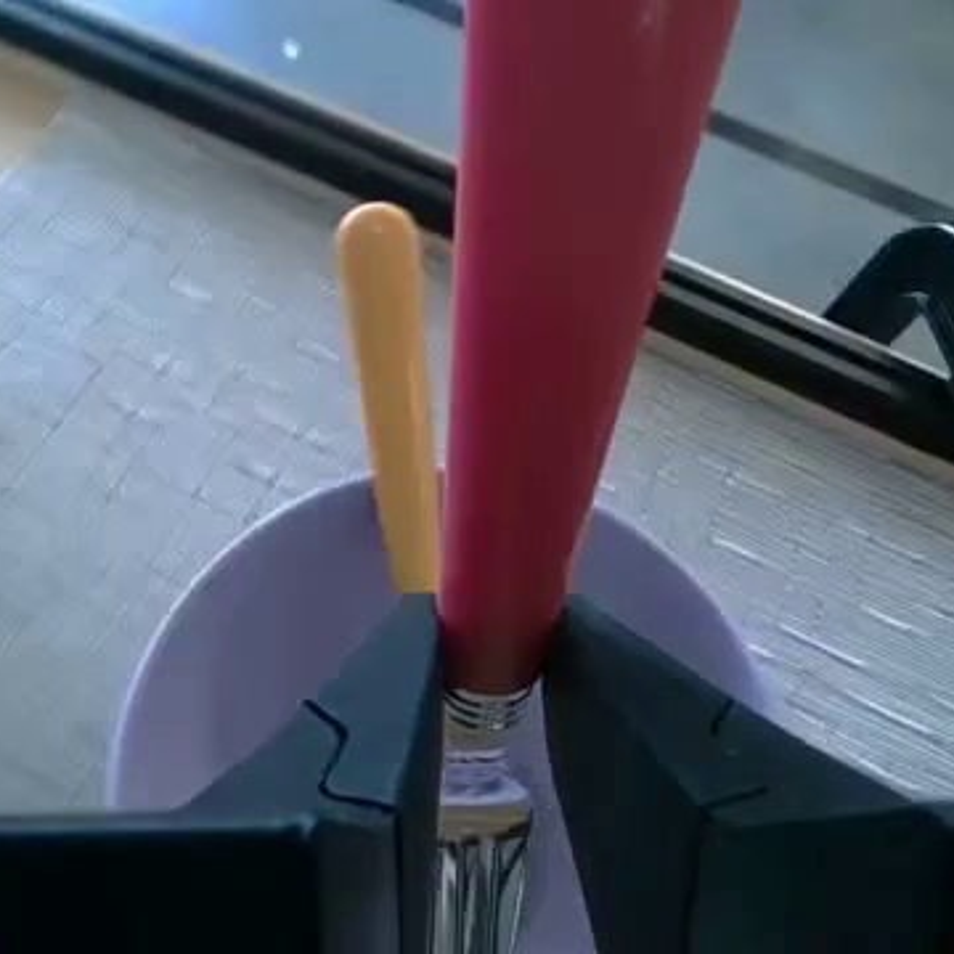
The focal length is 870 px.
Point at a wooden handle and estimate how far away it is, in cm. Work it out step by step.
Pixel: (377, 229)
Edges: (361, 401), (427, 396)
Size in the image = √((427 - 361)² + (401 - 396)²) = 66 px
Actual size ≈ 1.4 cm
Distance = focal length × actual size / size in the image = 870 × 1.4 / 66 = 18.5 cm
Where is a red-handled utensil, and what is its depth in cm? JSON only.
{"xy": [594, 75], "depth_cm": 5.1}
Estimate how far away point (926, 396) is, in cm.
32.7
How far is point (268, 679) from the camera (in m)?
0.215
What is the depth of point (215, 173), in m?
0.363
